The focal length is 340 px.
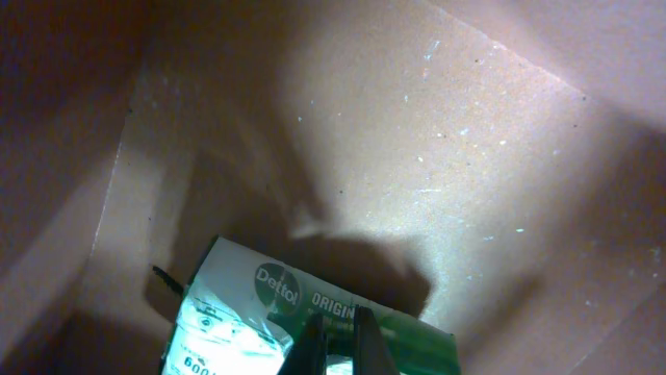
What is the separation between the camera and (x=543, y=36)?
0.287 ft

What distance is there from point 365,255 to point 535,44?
3.16 inches

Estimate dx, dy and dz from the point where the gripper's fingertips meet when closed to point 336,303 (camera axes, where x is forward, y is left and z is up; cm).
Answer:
(0.3, -0.2, 0.1)

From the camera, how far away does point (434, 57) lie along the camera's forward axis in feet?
0.298

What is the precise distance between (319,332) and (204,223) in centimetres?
6.4

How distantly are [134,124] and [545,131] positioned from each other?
122 millimetres

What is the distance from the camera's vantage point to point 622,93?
9.3cm

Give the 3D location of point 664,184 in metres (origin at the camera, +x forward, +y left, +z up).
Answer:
(0.103, -0.103, 0.000)

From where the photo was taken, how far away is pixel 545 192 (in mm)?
106

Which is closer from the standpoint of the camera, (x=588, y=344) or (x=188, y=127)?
(x=188, y=127)

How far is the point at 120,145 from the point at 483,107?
11.0 cm

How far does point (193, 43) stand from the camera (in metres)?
0.092

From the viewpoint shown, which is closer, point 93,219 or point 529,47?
point 529,47

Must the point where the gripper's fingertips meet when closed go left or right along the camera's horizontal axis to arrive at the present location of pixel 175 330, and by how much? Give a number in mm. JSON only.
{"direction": "left", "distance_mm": 43}

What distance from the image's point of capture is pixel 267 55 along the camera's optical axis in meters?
0.092

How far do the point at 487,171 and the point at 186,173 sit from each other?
9.4 cm

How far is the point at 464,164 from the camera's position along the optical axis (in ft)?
0.337

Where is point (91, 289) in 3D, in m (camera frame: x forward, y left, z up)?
(0.129, 0.092, -0.040)

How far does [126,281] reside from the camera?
0.127 metres

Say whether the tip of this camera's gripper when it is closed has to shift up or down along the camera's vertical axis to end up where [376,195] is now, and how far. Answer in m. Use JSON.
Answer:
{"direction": "up", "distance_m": 0.032}

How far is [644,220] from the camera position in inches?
4.26

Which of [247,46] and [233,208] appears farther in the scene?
[233,208]

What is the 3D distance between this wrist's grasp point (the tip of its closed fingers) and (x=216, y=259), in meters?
0.035

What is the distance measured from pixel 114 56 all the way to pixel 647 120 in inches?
5.82

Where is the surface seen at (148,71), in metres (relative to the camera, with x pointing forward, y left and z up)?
(0.095, 0.052, 0.033)
